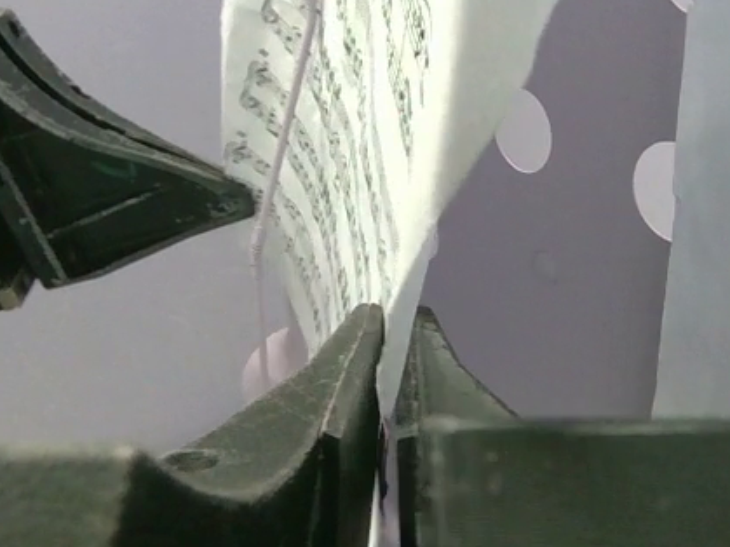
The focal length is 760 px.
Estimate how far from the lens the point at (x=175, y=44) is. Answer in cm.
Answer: 63.9 centimeters
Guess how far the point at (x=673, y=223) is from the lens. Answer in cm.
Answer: 14.5 centimeters
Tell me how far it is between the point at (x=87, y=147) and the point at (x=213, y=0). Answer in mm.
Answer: 392 millimeters
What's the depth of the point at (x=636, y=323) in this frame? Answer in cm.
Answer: 16.3 centimeters
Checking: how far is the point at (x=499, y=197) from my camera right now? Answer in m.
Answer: 0.198 meters
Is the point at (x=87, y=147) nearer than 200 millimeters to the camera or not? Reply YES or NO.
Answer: NO
